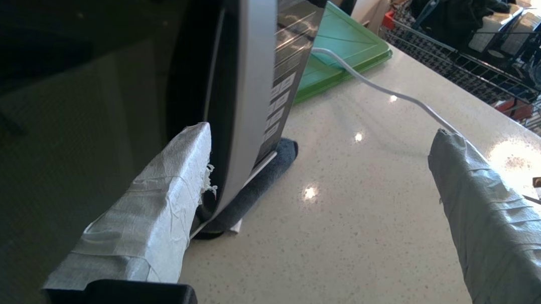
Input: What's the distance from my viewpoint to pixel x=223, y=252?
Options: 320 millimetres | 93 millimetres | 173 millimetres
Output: 320 millimetres
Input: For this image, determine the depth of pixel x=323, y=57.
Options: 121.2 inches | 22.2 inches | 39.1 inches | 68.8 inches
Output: 22.2 inches
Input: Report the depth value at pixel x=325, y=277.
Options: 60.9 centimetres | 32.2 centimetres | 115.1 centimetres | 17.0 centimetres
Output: 32.2 centimetres
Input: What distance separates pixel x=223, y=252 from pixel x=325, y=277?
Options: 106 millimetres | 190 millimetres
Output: 106 millimetres
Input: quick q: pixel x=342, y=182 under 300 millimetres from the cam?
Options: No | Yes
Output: No
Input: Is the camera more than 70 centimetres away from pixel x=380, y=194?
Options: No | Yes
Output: No
